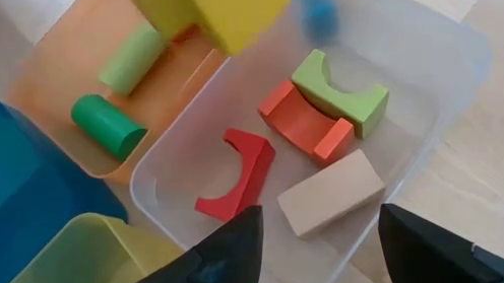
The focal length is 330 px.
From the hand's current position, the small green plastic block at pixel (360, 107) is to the right.
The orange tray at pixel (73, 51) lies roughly 28 cm from the fingertips.
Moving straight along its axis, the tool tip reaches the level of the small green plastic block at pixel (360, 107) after 12 cm.
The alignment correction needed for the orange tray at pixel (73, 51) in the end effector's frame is 19 cm left and 5 cm up.
